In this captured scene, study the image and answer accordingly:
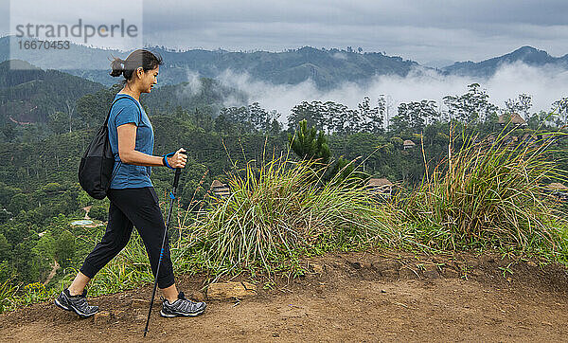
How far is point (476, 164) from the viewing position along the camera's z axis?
422 centimetres

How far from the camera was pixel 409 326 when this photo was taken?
2.82 m

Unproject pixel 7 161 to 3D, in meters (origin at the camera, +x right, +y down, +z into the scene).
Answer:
(-26.24, -0.94, 47.12)

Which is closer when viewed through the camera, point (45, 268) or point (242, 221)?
point (242, 221)

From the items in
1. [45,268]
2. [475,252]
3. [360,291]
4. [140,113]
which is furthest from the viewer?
[45,268]

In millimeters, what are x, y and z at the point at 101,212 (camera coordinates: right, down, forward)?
(-11723, 2649, 31984)

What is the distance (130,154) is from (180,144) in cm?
4836

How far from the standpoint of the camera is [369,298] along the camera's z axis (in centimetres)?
322

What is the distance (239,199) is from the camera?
3930 millimetres

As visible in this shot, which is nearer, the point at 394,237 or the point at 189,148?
the point at 394,237

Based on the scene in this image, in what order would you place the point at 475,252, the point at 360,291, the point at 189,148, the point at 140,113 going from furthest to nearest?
1. the point at 189,148
2. the point at 475,252
3. the point at 360,291
4. the point at 140,113

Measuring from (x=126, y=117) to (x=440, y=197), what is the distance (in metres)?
2.82

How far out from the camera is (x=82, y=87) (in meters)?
76.9

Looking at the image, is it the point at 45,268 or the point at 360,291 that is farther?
the point at 45,268

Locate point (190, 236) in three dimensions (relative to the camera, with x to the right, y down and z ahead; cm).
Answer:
(-73, 50, 387)

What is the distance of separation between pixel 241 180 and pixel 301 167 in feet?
1.90

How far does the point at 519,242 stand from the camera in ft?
13.1

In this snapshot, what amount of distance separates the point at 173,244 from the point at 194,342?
153cm

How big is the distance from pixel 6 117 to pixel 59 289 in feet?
247

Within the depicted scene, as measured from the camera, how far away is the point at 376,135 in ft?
182

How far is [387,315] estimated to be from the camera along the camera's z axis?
2.96 m

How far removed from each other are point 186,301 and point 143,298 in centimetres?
46

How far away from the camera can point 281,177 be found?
407 cm
